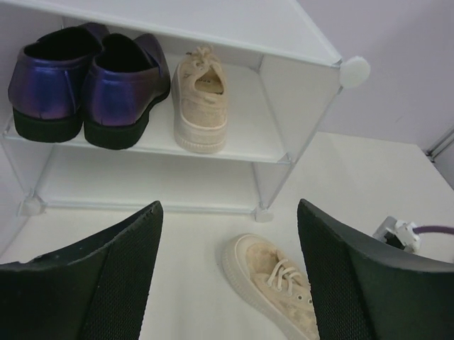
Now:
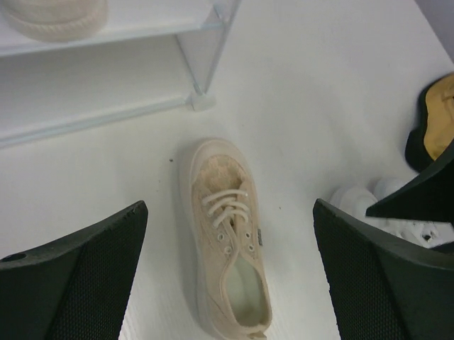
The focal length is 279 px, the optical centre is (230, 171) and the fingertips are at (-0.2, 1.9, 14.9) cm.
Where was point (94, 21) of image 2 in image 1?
[218, 146]
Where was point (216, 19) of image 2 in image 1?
[286, 160]
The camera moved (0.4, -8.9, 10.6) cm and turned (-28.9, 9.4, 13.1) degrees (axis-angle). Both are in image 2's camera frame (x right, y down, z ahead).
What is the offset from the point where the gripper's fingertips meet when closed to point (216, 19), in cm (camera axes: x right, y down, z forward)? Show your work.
Same point in image 1: (286, 160)
Lens distortion: small, but there's too little parallax to triangulate reliably
Depth by eye ≈ 27.7 cm
Right of the camera ≈ -1.5 cm
Down from the camera ≈ -15.3 cm
From the fingertips = (right, down, depth) - fingertips = (-1.5, -15.3, 27.7) - (-0.2, 1.9, 14.9) = (-1.3, -17.2, 12.8) cm
Between the fingers? no
